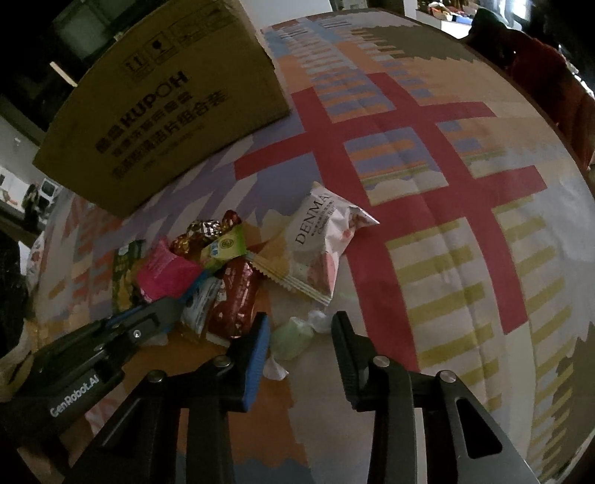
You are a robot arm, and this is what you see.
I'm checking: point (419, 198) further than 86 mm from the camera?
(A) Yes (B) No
A
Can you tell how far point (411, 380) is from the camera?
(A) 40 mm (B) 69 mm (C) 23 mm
B
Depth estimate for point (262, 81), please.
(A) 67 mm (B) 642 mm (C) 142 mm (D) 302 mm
C
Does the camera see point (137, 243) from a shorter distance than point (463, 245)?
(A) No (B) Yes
A
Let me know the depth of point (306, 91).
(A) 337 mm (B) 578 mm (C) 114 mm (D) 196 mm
D
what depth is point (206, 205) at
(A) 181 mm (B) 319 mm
A
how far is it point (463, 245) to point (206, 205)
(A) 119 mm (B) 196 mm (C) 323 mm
B
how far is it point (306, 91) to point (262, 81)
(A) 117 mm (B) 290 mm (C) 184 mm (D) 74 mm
D
